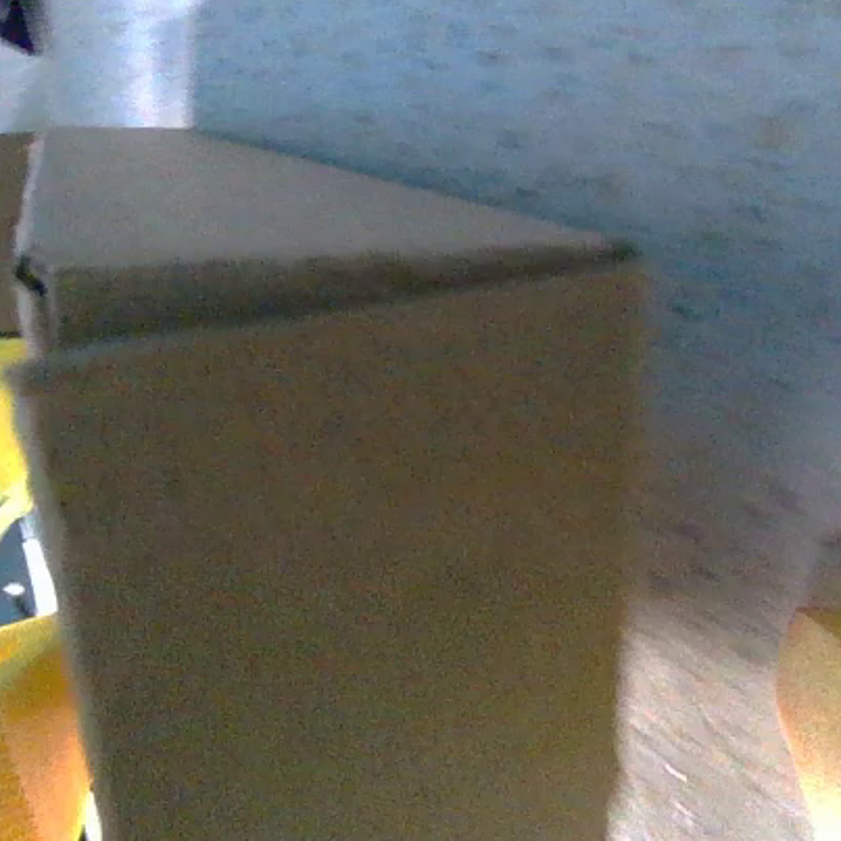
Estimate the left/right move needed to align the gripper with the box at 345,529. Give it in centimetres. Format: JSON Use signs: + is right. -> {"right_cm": -0.9}
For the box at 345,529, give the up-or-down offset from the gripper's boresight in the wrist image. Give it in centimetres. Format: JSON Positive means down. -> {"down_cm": -2.3}
